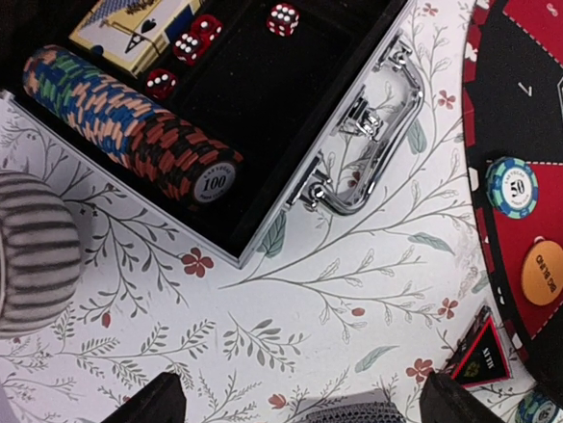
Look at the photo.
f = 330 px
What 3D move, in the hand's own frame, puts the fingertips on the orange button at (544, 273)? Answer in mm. 178 to the right; 28 down; 101 forward
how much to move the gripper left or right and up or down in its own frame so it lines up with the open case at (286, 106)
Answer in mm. 10 to the left; 72 up
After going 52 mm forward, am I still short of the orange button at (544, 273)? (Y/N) Y.
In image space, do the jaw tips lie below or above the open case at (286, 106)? Below.
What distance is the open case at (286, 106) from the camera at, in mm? 187
